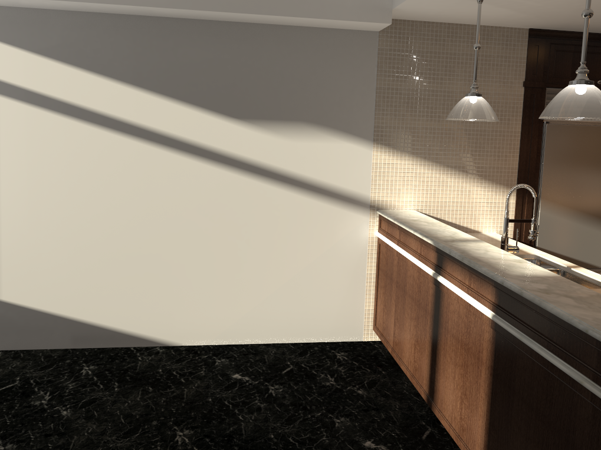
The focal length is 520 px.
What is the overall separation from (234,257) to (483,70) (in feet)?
8.15

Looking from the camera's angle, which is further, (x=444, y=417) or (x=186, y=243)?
(x=186, y=243)

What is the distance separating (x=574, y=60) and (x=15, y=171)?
4449 mm

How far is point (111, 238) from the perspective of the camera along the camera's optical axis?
12.8 ft

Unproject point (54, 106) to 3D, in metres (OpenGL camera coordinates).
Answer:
(-1.77, 0.85, -3.67)

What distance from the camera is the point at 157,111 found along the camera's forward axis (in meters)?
3.78

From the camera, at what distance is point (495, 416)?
2483 millimetres

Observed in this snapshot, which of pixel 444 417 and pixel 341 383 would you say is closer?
pixel 444 417

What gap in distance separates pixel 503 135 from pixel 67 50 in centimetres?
342

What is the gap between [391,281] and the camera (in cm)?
391

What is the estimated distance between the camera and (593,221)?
14.7 ft

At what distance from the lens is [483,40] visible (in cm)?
404

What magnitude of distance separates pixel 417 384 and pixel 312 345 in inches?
42.1

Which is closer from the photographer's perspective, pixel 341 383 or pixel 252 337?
pixel 341 383

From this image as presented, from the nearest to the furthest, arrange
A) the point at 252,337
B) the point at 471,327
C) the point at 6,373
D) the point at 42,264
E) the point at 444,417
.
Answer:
the point at 471,327 → the point at 444,417 → the point at 6,373 → the point at 42,264 → the point at 252,337

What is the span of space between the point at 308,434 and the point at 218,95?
2371 millimetres

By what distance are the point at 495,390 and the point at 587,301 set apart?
649 mm

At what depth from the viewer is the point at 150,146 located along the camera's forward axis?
3827 millimetres

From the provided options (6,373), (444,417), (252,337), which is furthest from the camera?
(252,337)

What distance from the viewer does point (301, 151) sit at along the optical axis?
4.00 metres

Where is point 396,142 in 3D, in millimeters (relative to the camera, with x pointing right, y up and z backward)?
(759, 658, -4094)

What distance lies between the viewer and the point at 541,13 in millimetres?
3559

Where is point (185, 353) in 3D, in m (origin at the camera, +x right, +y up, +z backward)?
(-0.86, -0.96, -4.02)
